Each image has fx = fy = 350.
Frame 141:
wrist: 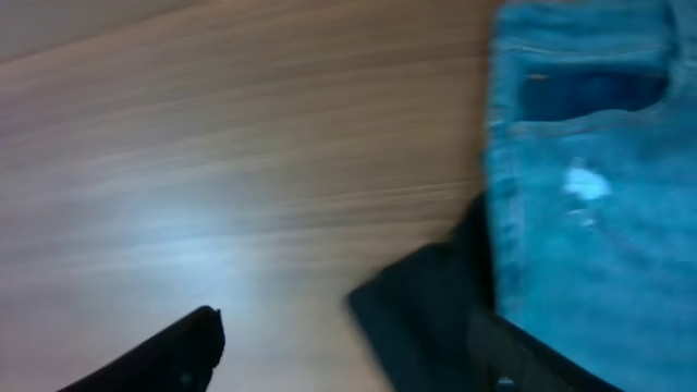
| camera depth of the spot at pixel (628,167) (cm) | 20.2 |
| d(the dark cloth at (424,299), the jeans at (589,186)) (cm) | 12.3 |
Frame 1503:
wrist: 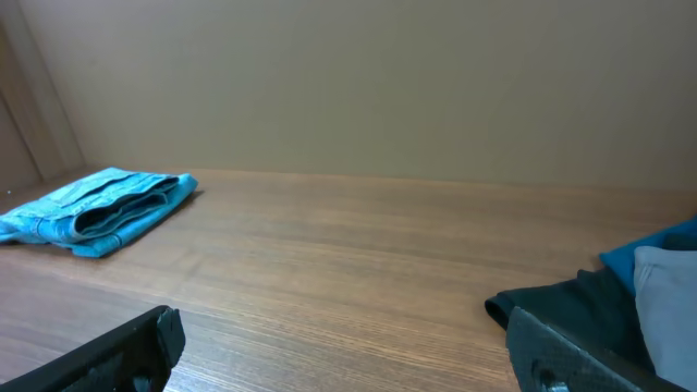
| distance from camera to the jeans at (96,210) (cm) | 50.4 |
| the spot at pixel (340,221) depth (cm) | 52.3 |
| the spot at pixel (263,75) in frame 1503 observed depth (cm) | 64.2 |
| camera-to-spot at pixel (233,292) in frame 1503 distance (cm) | 40.1 |
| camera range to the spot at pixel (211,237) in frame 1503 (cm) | 51.5 |
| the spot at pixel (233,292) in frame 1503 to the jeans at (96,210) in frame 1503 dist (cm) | 26.8 |
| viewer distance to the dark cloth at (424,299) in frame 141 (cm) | 24.2 |
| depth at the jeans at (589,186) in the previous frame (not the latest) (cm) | 20.3 |
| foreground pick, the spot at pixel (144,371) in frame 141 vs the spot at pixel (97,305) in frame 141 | spot at pixel (144,371) in frame 141 |
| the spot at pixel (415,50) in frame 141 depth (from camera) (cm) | 28.3 |
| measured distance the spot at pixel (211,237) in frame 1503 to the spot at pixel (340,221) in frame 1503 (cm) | 18.9 |
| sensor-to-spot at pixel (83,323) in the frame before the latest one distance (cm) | 31.8 |
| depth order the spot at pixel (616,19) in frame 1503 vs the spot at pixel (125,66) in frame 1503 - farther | spot at pixel (125,66) in frame 1503 |
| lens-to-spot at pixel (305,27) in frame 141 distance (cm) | 31.1 |
